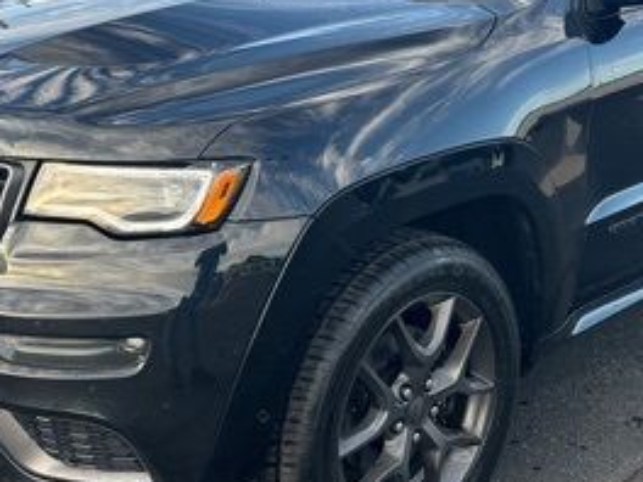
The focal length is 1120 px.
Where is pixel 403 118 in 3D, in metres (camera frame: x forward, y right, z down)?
(2.48, 0.18, -0.28)

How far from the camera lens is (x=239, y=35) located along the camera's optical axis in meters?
2.65

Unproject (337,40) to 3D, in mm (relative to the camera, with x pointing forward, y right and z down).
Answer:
(2626, 38, -477)

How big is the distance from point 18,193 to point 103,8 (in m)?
0.90

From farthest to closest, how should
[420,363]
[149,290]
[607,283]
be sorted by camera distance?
[607,283], [420,363], [149,290]

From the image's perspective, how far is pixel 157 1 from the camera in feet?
9.93

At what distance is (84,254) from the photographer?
219 centimetres

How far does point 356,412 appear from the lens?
8.58 ft

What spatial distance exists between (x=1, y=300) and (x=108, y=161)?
337mm

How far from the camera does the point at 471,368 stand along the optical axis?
282 centimetres

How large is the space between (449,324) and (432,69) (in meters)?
0.62

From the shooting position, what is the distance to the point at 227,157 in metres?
2.24

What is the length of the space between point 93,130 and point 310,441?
78cm

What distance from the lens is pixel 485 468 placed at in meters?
2.90

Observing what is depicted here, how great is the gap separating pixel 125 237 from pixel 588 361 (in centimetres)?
219

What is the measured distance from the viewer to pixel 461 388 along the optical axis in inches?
109

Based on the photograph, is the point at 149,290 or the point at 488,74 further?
the point at 488,74

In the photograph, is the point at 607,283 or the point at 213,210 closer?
the point at 213,210

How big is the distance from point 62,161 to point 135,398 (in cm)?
49

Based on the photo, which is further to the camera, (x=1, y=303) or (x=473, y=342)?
(x=473, y=342)

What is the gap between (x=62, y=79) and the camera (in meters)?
2.44

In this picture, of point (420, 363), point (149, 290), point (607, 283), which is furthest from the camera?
point (607, 283)

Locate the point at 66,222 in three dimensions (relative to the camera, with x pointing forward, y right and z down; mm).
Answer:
(2228, -501, -38)
